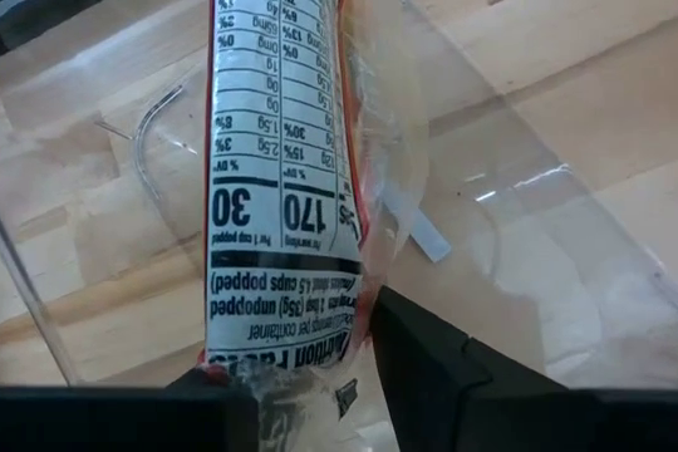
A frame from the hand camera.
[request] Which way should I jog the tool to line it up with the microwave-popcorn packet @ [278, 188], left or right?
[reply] left
